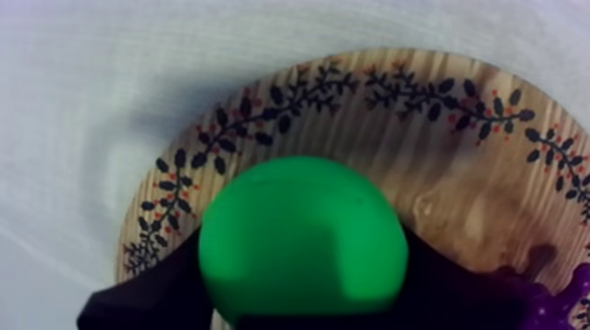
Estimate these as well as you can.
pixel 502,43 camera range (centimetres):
13.6
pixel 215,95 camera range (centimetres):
15.9
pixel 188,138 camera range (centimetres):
15.2
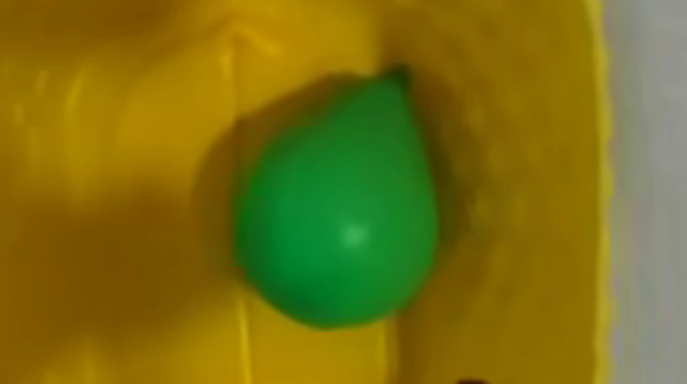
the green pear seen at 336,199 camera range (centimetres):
22.9
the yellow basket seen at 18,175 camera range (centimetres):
25.4
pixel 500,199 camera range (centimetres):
23.8
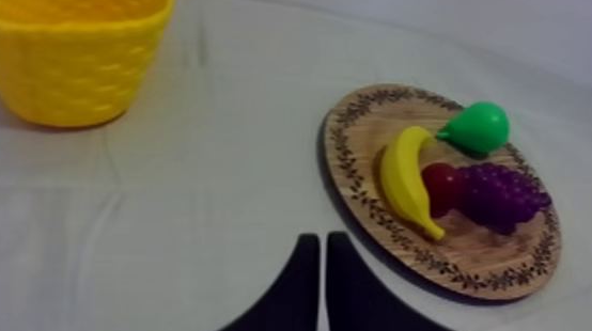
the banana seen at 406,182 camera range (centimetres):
38.2
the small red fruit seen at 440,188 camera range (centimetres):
39.2
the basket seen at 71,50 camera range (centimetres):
29.1
